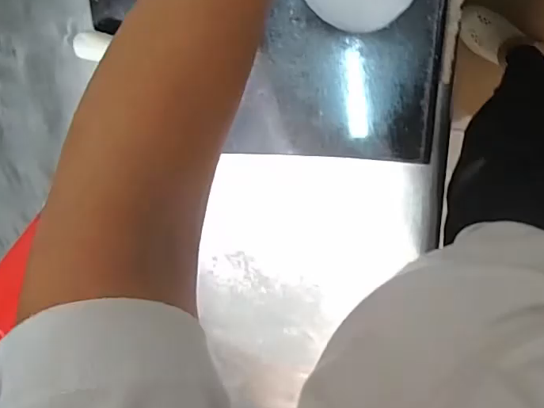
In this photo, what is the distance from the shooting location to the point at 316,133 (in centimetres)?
41.5

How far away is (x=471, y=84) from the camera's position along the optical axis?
4.308ft

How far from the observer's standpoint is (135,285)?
0.537 ft

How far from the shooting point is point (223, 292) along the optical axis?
626mm

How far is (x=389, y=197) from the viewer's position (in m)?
0.646

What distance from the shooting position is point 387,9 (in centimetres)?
33.9

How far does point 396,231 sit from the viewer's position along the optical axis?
605mm
